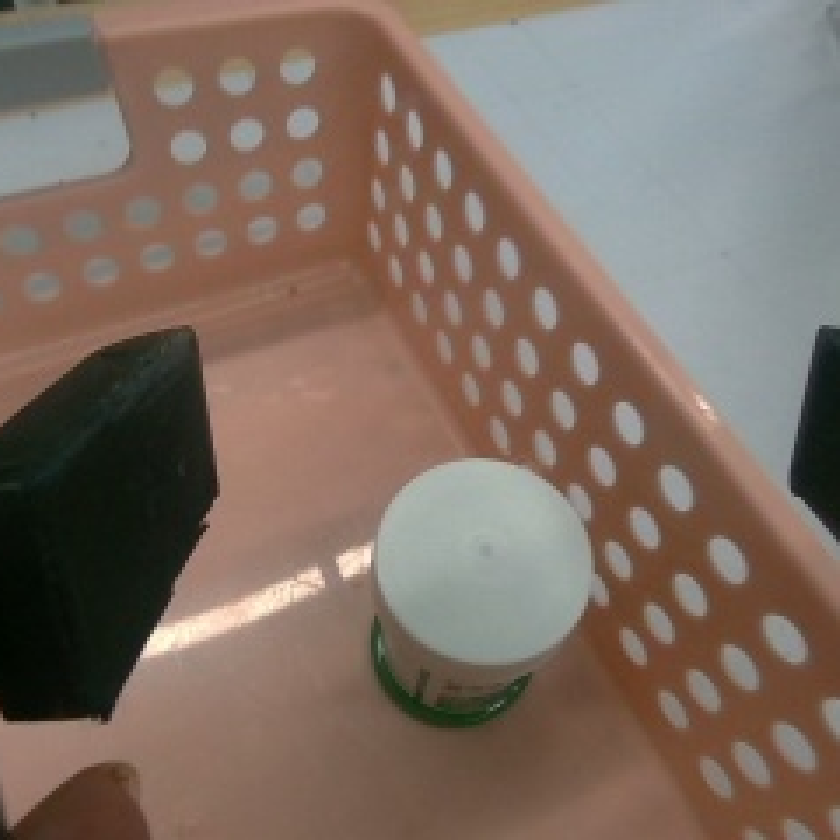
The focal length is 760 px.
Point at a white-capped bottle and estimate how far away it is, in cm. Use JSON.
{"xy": [484, 582], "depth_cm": 13.5}
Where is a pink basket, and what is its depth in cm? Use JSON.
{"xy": [705, 565], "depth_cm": 13.5}
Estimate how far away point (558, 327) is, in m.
0.15
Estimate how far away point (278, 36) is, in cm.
17.6
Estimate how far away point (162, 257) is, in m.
0.21
